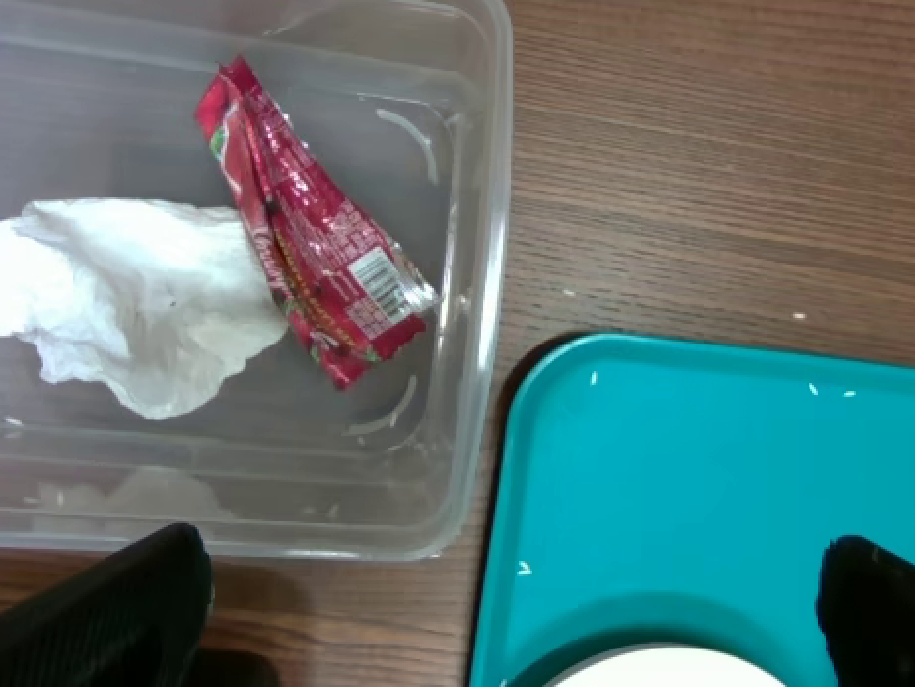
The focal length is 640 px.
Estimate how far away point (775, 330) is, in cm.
32.5
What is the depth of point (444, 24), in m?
0.212
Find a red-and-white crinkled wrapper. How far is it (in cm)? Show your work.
Position in the image: (353, 295)
Endpoints: (201, 103), (396, 352)
Span in the image = sqrt((396 - 201)**2 + (352 - 103)**2) = 316 px
Physical span ~ 13.3 cm
Depth = focal length * physical span / span in the image = 640 * 13.3 / 316 = 26.9 cm
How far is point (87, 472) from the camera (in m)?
0.285
